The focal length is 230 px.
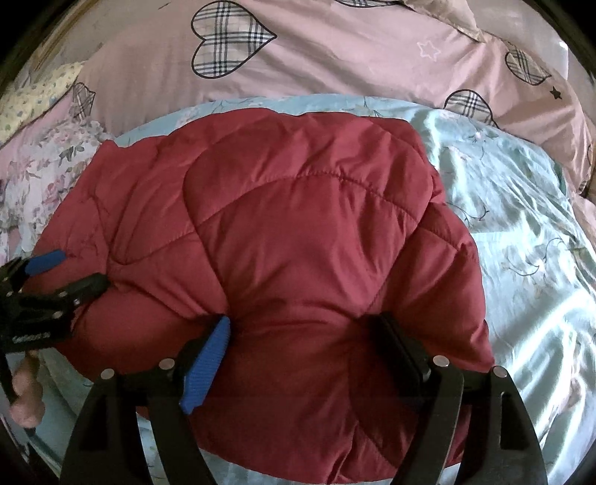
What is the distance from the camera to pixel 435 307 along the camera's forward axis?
0.098 meters

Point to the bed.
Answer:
(522,223)

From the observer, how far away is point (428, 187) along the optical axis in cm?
13.9

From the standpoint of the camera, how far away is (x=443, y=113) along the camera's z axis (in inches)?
13.94

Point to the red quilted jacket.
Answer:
(298, 231)

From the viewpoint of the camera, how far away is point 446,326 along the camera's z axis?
0.092 metres

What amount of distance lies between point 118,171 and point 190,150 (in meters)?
0.096

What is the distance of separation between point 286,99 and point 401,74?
26.1 centimetres

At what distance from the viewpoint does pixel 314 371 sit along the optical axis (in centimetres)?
8.9

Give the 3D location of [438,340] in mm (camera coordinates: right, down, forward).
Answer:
(67, 41, 94)

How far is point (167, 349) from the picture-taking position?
0.337 feet

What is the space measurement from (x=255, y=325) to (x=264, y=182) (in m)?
0.081

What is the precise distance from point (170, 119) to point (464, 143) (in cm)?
65.3

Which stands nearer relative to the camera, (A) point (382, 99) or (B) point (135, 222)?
(B) point (135, 222)

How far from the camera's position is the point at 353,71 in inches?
13.89

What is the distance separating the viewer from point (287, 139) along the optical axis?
14.8 cm

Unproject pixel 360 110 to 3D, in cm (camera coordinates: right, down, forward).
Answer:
(11.2, -28.0, 37.0)

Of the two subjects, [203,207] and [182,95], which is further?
[182,95]

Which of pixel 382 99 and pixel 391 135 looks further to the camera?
pixel 382 99
